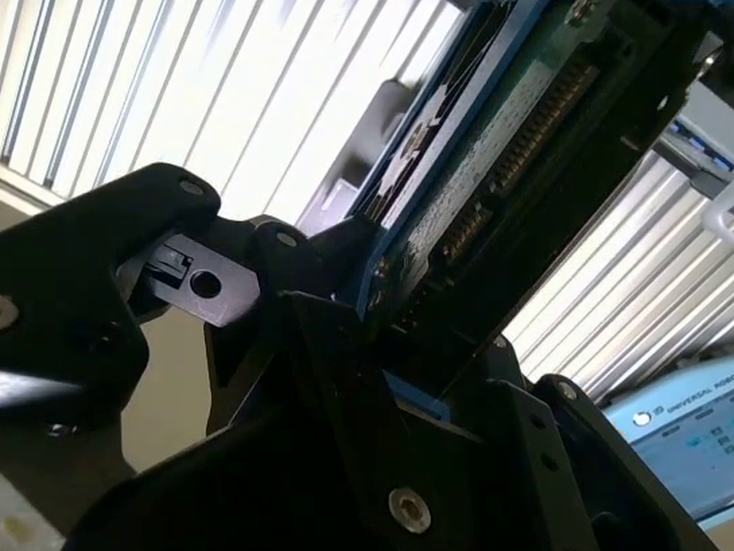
Operator: Is distance camera to point (58, 287) smaller than 5.8 cm? Answer yes or no.
Robot: No
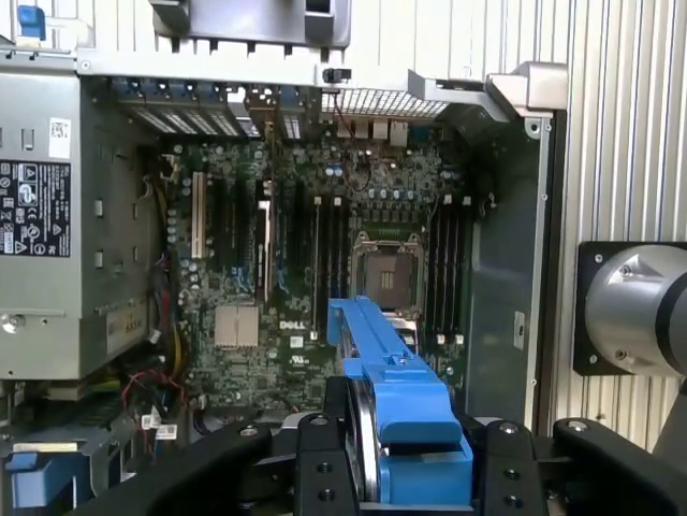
Operator: Is distance camera to point (146, 194) smaller than 30 cm? Answer yes or no.
Robot: No
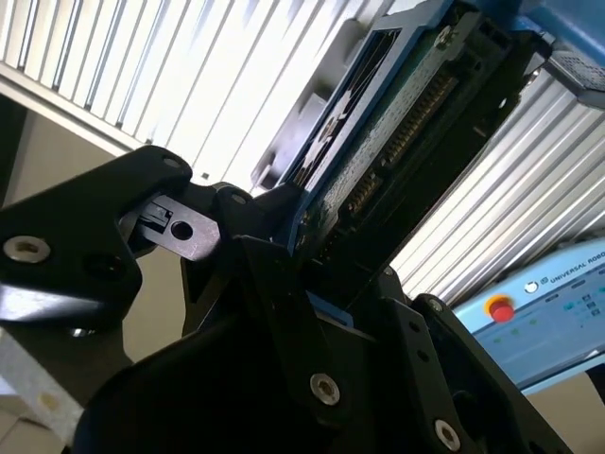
Operator: Is distance camera to point (223, 199) smaller than 20 cm? Answer yes or no.
Robot: Yes
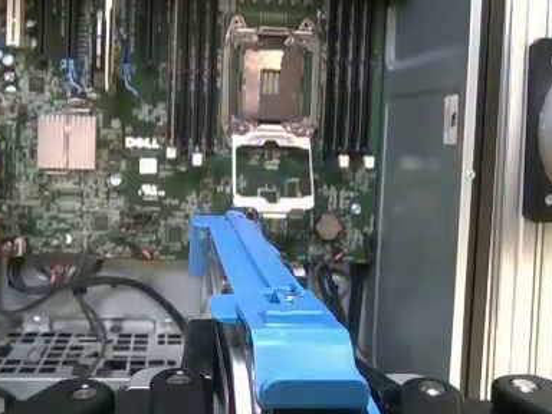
Operator: Is distance camera to point (144, 400) smaller than 7.4 cm? Answer yes or no.
Robot: No
